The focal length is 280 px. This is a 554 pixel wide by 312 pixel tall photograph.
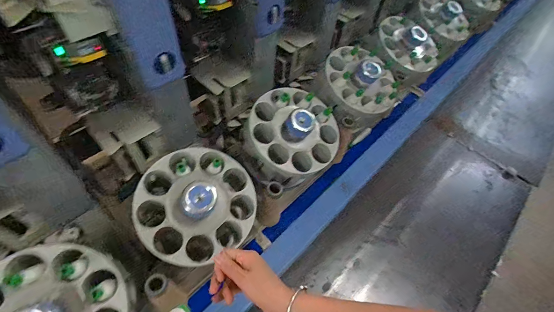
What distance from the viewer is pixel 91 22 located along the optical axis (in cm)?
47.4

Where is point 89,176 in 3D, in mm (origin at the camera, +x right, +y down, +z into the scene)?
(-476, 53, 715)

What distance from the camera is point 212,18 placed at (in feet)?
2.183

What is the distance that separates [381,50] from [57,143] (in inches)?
38.77

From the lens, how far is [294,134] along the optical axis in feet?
2.251

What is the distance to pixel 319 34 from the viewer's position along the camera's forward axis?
92.2cm

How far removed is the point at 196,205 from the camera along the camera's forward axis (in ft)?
1.804

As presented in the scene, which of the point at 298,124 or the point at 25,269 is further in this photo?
the point at 298,124

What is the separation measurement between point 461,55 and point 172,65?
1.192 metres

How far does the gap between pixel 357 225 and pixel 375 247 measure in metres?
0.126

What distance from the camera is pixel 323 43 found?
956 millimetres

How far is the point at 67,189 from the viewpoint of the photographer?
683 millimetres

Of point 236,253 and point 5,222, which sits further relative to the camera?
point 5,222

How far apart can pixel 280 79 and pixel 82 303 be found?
0.806 metres

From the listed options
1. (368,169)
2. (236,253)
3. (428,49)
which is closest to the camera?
(236,253)

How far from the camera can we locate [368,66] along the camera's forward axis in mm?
809

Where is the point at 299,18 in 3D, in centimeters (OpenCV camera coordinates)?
(7.3, -44.3, 90.5)

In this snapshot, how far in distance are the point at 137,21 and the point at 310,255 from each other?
1095 mm

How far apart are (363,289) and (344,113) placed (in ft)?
2.649

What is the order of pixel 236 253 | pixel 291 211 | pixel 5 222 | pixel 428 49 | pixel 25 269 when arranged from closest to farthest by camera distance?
pixel 236 253
pixel 25 269
pixel 5 222
pixel 428 49
pixel 291 211

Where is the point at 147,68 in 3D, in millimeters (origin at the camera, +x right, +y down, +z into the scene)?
(-257, -173, 560)

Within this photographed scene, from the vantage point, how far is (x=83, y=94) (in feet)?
1.927
